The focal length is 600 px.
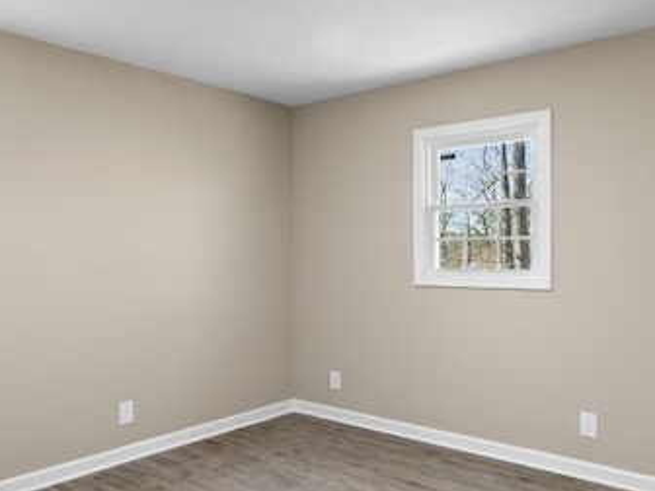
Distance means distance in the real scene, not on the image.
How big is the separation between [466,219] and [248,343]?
1.90 meters

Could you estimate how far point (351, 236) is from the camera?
4.63 metres

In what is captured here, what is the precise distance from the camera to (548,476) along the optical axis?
3534 mm

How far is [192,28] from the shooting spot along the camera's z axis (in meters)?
3.27

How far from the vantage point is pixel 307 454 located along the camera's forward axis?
3927mm

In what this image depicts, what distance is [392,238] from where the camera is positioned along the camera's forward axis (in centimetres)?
440

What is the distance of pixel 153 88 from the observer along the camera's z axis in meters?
4.02

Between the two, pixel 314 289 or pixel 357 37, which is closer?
pixel 357 37

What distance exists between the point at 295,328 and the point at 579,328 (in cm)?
230

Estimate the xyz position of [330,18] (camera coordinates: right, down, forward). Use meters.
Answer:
(0.02, -1.19, 3.13)

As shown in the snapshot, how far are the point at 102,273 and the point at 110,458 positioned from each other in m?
1.14

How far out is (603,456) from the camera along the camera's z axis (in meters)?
3.43

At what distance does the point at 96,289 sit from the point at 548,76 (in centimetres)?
304

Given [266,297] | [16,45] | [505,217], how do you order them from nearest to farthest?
[16,45], [505,217], [266,297]

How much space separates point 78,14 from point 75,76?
0.60 metres

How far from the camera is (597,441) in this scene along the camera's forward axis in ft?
11.3

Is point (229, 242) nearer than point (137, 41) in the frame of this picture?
No

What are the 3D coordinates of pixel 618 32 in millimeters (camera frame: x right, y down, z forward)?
(1613, -1184, 3324)

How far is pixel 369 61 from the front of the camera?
12.6 ft

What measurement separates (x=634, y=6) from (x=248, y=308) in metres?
3.20

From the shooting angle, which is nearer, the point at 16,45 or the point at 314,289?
the point at 16,45

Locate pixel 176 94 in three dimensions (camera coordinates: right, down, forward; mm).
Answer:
(-1048, -1050, 4167)

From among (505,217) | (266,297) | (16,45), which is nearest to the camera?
(16,45)
